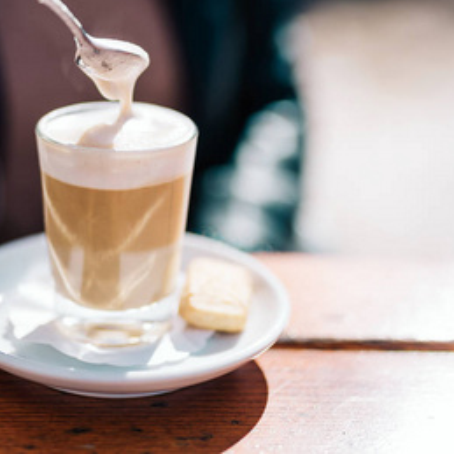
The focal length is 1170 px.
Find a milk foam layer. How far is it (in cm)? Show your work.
Location: (130, 148)
Edge pixels: (44, 146), (195, 146)
Span in the image = 195 − 44 = 151 px
True span ≈ 6.2 cm
Depth = focal length × true span / span in the image = 1170 × 6.2 / 151 = 48.0 cm
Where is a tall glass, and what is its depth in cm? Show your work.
Location: (116, 219)
Edge pixels: (113, 346), (116, 104)
Span in the image = √((116 − 113)² + (346 − 104)²) = 242 px
True span ≈ 10.1 cm
Depth = focal length × true span / span in the image = 1170 × 10.1 / 242 = 48.8 cm
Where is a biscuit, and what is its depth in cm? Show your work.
Location: (216, 295)
Edge pixels: (204, 258), (228, 330)
Span in the image = √((228 − 204)² + (330 − 258)²) = 76 px
True span ≈ 3.2 cm
Depth = focal length × true span / span in the image = 1170 × 3.2 / 76 = 49.3 cm
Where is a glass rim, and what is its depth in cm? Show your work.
Location: (107, 149)
Edge pixels: (35, 125), (198, 130)
Span in the image = √((198 − 35)² + (130 − 125)²) = 163 px
True span ≈ 6.8 cm
Depth = focal length × true span / span in the image = 1170 × 6.8 / 163 = 48.8 cm
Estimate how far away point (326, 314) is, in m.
0.533
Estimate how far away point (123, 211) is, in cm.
48.0
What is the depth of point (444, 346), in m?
0.506
